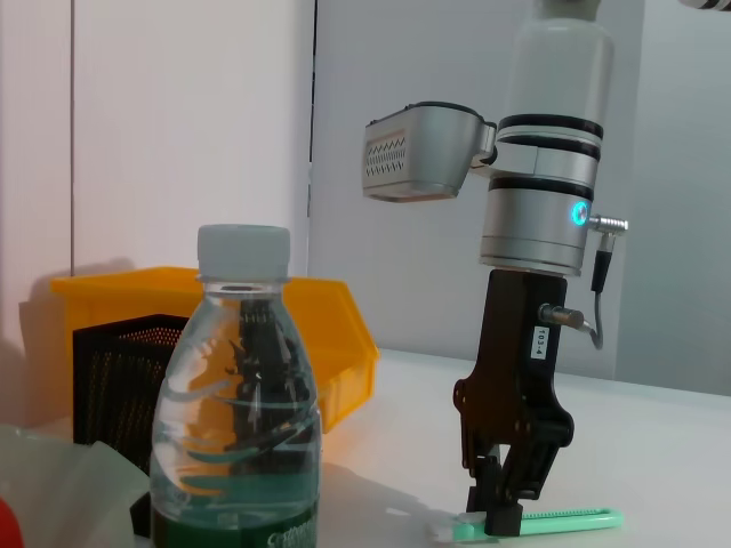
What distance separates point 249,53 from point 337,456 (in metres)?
0.49

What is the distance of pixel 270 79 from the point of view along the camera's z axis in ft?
2.78

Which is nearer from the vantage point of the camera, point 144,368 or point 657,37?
point 144,368

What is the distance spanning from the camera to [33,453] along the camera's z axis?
376mm

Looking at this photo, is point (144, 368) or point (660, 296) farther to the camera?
point (660, 296)

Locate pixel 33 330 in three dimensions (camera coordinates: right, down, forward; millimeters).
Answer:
(-256, 42, 557)

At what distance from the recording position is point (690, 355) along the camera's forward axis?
2.51 meters

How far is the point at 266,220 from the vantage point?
86.4 centimetres

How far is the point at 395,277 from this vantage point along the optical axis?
0.92m

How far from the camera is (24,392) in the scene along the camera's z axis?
21.80 inches

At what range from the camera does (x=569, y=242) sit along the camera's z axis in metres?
0.36

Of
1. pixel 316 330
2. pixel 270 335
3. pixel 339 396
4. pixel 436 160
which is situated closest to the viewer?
pixel 270 335

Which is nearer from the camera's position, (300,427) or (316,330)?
(300,427)

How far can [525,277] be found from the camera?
0.37 meters

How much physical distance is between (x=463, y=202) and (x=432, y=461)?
1.448ft

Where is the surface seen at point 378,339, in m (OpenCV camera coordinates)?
(0.029, 0.085, 0.939)

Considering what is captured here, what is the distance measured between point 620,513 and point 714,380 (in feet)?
7.61

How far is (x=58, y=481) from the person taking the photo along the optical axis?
1.186 ft

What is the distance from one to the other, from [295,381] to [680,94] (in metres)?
2.62

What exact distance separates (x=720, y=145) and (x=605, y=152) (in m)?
1.92

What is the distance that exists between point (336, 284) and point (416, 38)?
0.44 meters

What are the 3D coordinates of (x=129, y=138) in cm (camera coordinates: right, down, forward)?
(-20.7, -12.6, 63.7)

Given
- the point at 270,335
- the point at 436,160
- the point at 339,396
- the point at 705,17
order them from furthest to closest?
the point at 705,17, the point at 339,396, the point at 436,160, the point at 270,335
